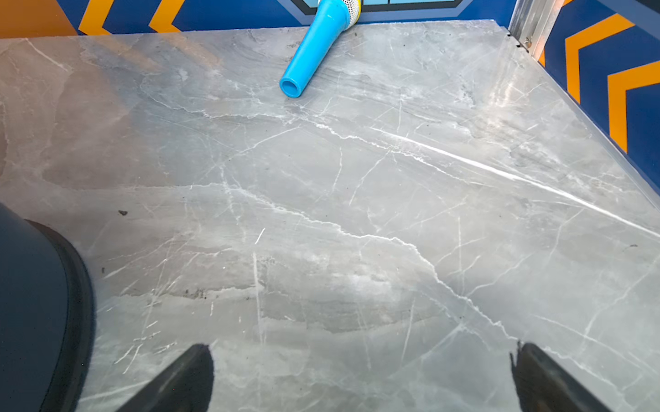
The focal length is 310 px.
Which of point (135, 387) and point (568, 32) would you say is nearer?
point (135, 387)

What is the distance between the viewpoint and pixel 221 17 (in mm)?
393

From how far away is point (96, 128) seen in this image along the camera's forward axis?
0.288m

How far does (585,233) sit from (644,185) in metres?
0.153

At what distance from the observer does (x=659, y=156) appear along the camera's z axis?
25.2 centimetres

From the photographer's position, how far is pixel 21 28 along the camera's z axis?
39.9 centimetres

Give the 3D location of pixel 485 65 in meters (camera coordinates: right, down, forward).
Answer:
(0.171, -0.145, 0.312)

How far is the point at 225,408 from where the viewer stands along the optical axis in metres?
0.156

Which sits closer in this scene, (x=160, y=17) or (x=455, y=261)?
(x=455, y=261)

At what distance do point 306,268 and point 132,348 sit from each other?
0.095m

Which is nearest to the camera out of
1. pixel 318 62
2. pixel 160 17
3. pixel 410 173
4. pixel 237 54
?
pixel 410 173

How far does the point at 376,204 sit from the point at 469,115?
0.133 meters

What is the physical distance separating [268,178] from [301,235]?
56 mm

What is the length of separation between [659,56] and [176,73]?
470mm

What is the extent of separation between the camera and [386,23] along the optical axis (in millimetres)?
380

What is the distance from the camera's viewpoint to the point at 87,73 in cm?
34.5

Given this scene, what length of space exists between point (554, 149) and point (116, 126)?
376mm

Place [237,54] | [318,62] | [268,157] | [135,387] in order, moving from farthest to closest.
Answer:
[237,54] > [318,62] > [268,157] > [135,387]

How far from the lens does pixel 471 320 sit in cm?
16.6

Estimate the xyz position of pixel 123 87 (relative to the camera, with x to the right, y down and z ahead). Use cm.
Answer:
(-20.3, -11.2, 32.4)

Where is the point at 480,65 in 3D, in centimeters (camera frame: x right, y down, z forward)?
(16.6, -14.5, 31.2)

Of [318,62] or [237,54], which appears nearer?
[318,62]

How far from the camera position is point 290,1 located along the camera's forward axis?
0.380 meters
